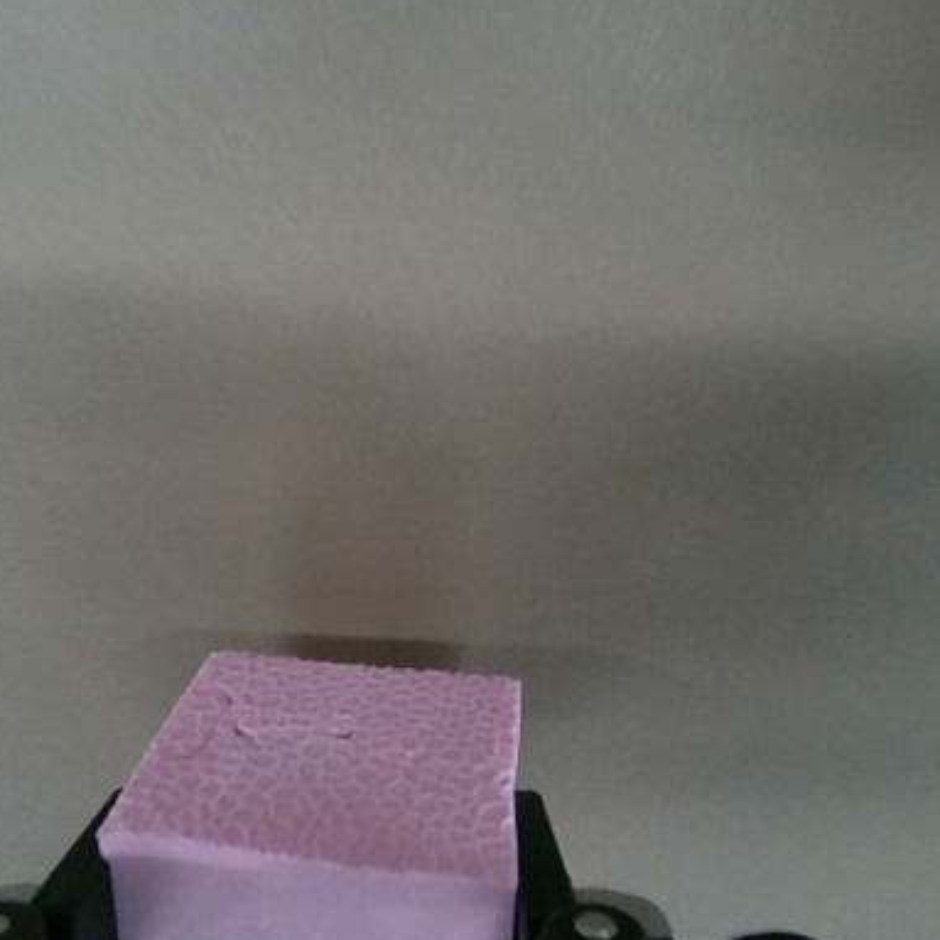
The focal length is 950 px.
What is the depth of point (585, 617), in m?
0.204
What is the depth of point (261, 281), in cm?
17.8
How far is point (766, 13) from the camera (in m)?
0.164
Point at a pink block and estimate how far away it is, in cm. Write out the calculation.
Pixel: (308, 838)
Endpoints: (114, 871), (514, 871)
Apparent span = 514 - 114 = 400 px
Physical span ≈ 5.6 cm
Depth = focal length * physical span / apparent span = 950 * 5.6 / 400 = 13.3 cm
